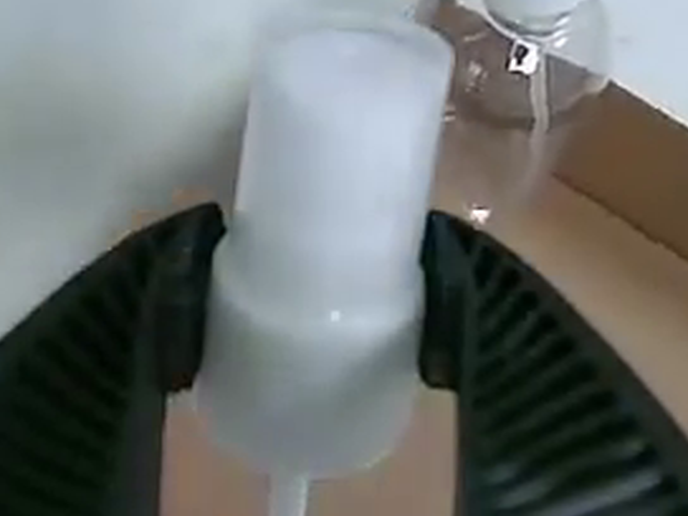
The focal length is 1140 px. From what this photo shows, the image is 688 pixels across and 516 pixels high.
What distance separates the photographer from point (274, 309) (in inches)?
4.83

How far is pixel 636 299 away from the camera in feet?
0.984

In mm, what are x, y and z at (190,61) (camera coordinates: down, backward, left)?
(-55, -317, 43)

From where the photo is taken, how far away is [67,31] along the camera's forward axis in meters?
0.316

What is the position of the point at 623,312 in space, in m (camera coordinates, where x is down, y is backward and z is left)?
(0.014, -0.298, -0.073)

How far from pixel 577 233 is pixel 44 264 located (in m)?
0.139

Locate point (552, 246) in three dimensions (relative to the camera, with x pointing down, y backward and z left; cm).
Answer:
(-0.3, -30.3, -5.5)

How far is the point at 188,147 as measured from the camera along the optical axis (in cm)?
30.8

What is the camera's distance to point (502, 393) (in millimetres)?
104

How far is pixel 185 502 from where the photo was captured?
270mm

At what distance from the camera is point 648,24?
0.334m

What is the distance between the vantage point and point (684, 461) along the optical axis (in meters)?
0.096

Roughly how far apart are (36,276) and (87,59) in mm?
64

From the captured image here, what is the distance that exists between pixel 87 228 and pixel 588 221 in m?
0.132

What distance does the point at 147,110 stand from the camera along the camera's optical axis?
0.311 m
